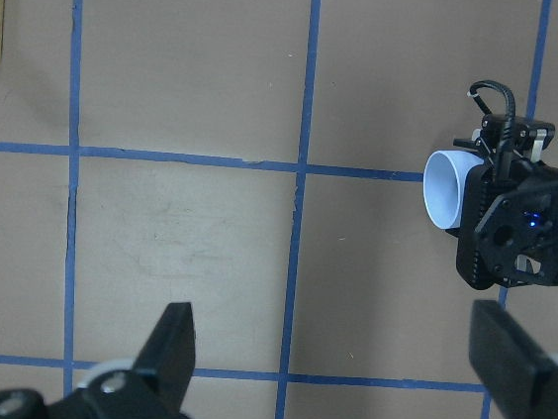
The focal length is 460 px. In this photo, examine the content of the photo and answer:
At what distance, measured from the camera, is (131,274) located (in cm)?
50.8

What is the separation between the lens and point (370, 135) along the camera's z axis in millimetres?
485

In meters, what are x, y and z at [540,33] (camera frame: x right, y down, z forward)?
(0.274, -0.184, 0.469)

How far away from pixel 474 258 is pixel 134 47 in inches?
14.91

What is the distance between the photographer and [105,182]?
493 mm

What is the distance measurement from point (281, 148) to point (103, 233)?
210mm

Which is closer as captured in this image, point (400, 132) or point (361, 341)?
point (400, 132)

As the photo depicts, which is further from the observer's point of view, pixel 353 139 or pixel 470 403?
pixel 470 403

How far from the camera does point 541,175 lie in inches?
12.74

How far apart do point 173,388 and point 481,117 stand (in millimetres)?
456

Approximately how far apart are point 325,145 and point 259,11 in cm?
15.1

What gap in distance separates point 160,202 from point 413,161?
27.2 cm

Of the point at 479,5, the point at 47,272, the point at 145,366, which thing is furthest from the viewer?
the point at 47,272

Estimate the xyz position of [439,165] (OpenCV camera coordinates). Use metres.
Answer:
(0.163, -0.044, 0.461)

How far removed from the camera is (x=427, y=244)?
19.77 inches

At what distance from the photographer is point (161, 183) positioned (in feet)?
1.617

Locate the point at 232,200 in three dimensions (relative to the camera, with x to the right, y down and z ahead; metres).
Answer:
(-0.049, -0.010, 0.495)

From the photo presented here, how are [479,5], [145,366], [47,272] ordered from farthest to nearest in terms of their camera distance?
[47,272], [479,5], [145,366]

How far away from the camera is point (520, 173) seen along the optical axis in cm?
34.0

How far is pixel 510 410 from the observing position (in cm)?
11.5

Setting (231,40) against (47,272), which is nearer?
(231,40)

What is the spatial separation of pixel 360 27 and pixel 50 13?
312 millimetres

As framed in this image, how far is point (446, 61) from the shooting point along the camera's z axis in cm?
47.3
